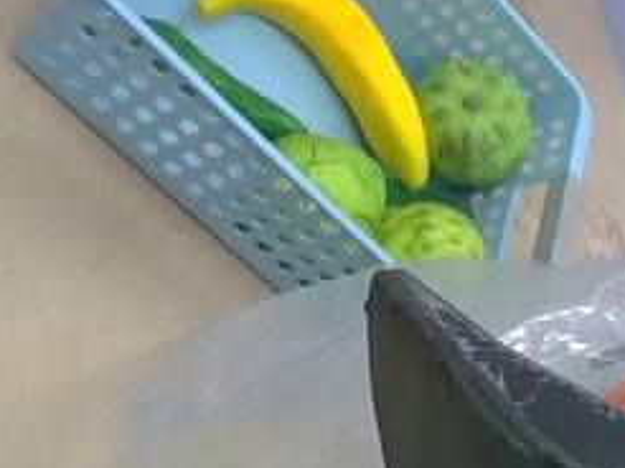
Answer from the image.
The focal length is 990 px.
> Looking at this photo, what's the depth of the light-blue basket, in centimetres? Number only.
44.2
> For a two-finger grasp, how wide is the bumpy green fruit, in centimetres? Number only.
6.3
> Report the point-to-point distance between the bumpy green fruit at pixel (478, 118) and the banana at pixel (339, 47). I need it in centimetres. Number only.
8.8
